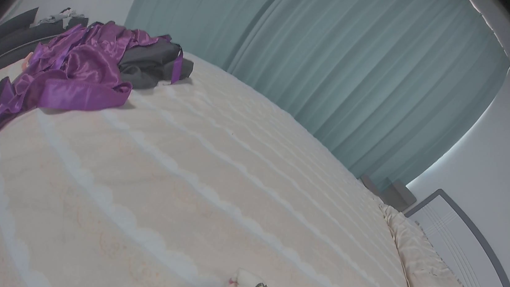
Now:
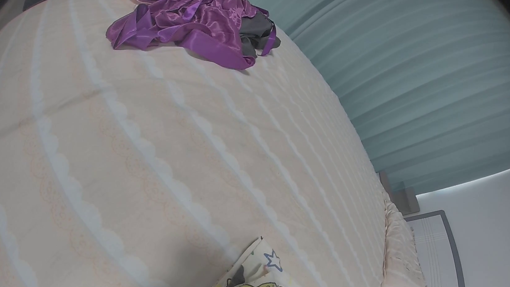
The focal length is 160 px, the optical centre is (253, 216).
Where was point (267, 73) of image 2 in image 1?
[173, 101]
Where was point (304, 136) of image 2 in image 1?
[237, 168]
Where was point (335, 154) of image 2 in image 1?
[302, 177]
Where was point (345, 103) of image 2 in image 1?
[302, 120]
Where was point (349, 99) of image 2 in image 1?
[305, 114]
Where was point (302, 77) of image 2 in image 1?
[238, 100]
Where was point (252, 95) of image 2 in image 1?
[124, 134]
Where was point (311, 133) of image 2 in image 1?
[253, 159]
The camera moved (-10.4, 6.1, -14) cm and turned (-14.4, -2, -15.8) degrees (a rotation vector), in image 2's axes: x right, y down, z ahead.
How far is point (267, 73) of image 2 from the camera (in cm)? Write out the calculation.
Same point in image 1: (173, 101)
Lens distortion: too large to triangulate
Depth by eye ≈ 31.6 cm
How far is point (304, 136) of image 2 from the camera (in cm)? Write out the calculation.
Same point in image 1: (237, 168)
Lens distortion: too large to triangulate
Depth by eye ≈ 33.2 cm
